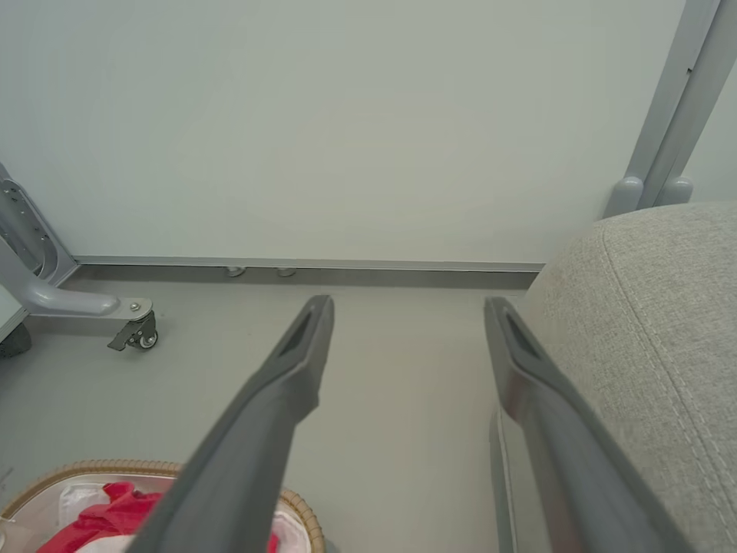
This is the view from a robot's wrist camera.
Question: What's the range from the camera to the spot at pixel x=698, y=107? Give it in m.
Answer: The distance between the lens and the spot at pixel x=698, y=107 is 0.425 meters.

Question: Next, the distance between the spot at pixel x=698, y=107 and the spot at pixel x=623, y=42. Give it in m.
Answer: The Euclidean distance from the spot at pixel x=698, y=107 to the spot at pixel x=623, y=42 measures 0.135 meters.

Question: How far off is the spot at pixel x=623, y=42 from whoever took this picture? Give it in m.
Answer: The scene depth at the spot at pixel x=623, y=42 is 0.398 meters.

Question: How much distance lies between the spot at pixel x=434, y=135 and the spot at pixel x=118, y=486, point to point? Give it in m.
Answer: distance from the spot at pixel x=434, y=135 to the spot at pixel x=118, y=486 is roughly 0.513 meters

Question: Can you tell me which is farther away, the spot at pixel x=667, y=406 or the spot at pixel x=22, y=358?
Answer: From the camera's viewpoint, the farther of the spot at pixel x=667, y=406 and the spot at pixel x=22, y=358 is the spot at pixel x=22, y=358.

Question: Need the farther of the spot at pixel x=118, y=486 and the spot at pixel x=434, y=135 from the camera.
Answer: Of the pair the spot at pixel x=118, y=486 and the spot at pixel x=434, y=135, the one farther out is the spot at pixel x=434, y=135.

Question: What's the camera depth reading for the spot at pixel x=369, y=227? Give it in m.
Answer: The z-distance from the camera to the spot at pixel x=369, y=227 is 0.610 meters.

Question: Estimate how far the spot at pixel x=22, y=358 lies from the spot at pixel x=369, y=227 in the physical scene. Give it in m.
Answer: The actual distance between the spot at pixel x=369, y=227 and the spot at pixel x=22, y=358 is close to 0.637 meters.

